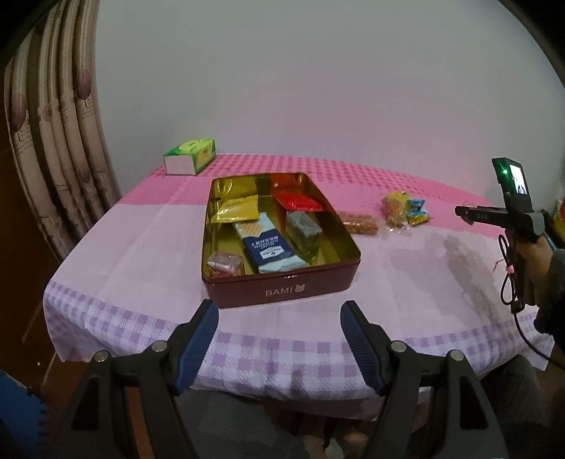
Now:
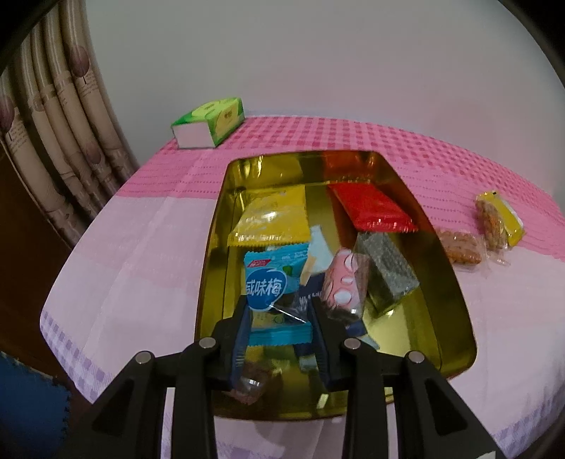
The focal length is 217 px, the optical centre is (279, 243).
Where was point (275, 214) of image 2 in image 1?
[239, 207]
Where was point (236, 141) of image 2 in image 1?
[210, 171]
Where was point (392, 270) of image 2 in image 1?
[305, 225]
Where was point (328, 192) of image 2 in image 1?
[273, 200]
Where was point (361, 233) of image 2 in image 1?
[288, 211]
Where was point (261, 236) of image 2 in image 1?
[231, 218]
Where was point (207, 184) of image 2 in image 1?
[193, 197]
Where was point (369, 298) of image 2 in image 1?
[297, 247]
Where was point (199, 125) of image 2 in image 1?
[185, 157]
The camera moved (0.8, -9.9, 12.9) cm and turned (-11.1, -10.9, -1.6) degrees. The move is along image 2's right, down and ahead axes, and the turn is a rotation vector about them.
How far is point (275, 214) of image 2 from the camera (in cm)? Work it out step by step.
Same point in image 1: (239, 207)
Lens distortion: small
With the camera's turn undone = (239, 207) rotated by (11.1, 10.9, 1.6) degrees = (282, 162)
Disparity in y = 162 - 214 = -52 px
Pixels from centre = 162 - 243 = -81 px
Depth = (focal length · move down - pixels from centre · move ahead) / disparity = (217 · (-9.9) - (-81) · 12.9) / (-52) = (-2148.3 - (-1044.9)) / (-52) = -1103.4 / (-52) = 21.2 cm
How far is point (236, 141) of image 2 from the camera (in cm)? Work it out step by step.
Same point in image 1: (210, 171)
Lens distortion: too large to triangulate
Estimated depth ≈ 37.5 cm
